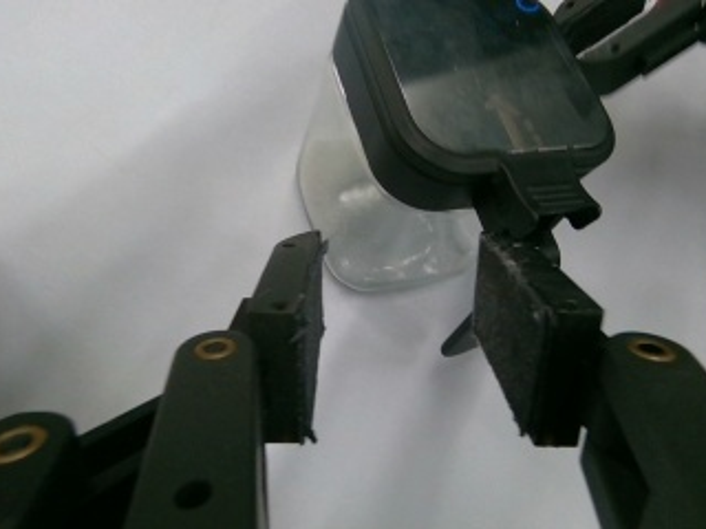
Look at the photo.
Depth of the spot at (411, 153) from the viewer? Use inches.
~4.9 inches

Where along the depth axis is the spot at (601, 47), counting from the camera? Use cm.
~16.9 centimetres

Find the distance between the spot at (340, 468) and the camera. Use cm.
~16.2 centimetres

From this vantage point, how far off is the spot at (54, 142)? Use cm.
~18.4 centimetres

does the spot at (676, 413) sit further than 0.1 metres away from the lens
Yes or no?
No

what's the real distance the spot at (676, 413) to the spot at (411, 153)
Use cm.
~8.5 centimetres

